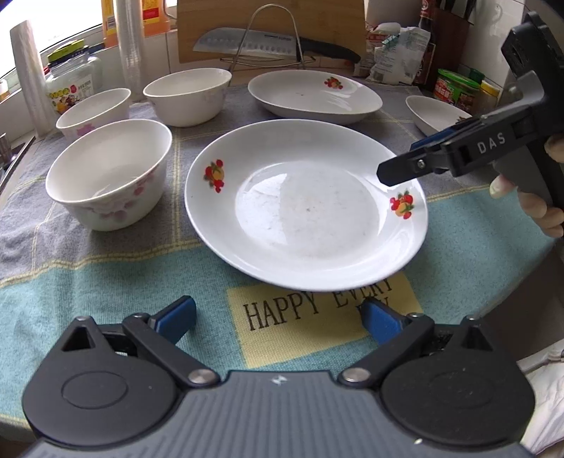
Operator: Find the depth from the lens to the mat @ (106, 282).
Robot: About 15.4 centimeters.
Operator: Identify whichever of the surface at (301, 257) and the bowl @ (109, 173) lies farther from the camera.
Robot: The bowl @ (109, 173).
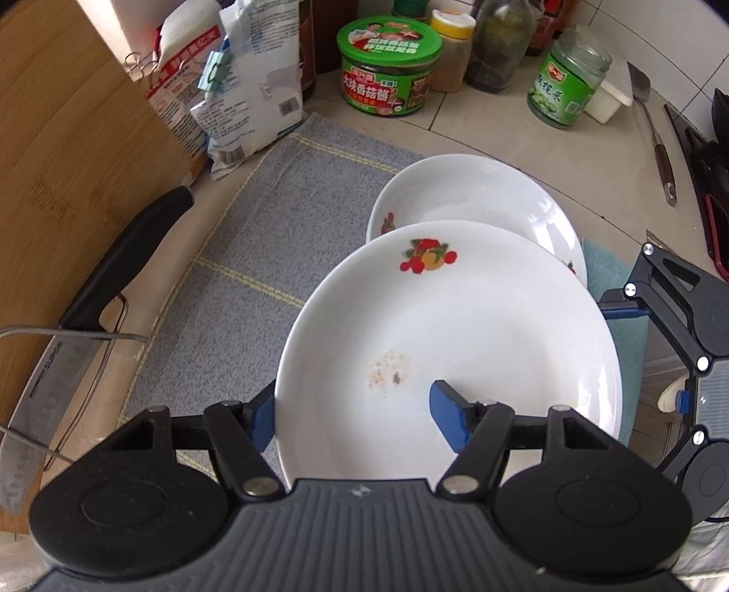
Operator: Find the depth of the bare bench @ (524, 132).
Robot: About 32.9 centimeters.
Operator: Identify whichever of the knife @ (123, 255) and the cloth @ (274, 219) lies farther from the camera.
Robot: The cloth.
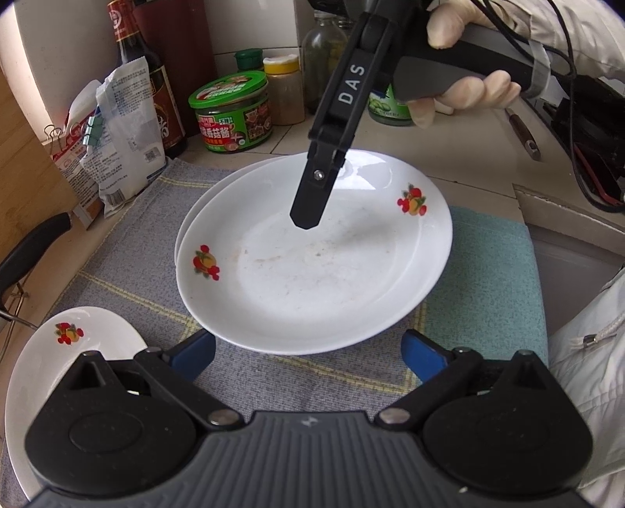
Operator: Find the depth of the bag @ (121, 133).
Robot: About 25.6 centimeters.
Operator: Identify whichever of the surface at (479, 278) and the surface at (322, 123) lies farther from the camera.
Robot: The surface at (479, 278).
